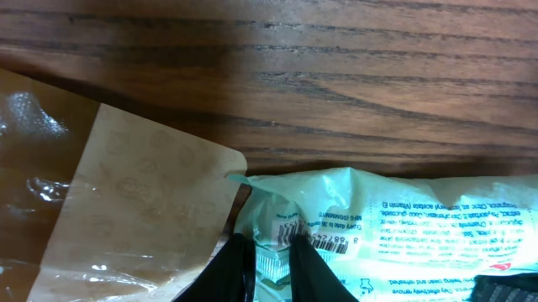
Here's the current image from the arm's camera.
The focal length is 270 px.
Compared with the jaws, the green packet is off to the right.
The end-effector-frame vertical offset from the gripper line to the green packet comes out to 0.7 centimeters up.
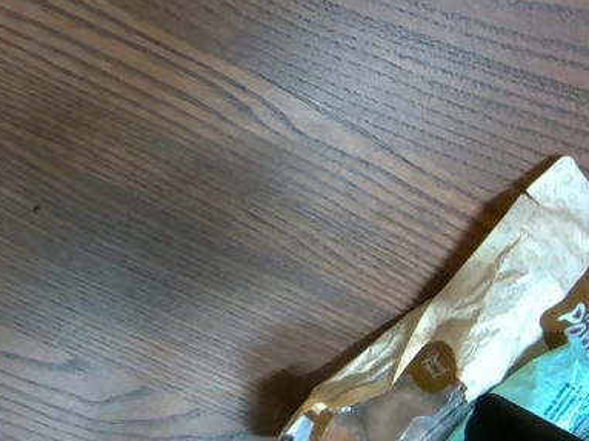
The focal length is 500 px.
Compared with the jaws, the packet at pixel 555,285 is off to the right.
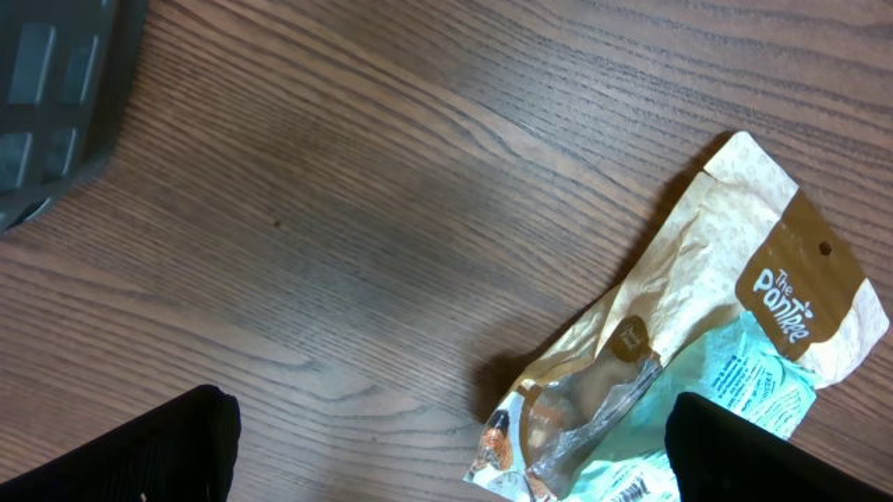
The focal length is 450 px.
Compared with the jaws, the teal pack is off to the right.
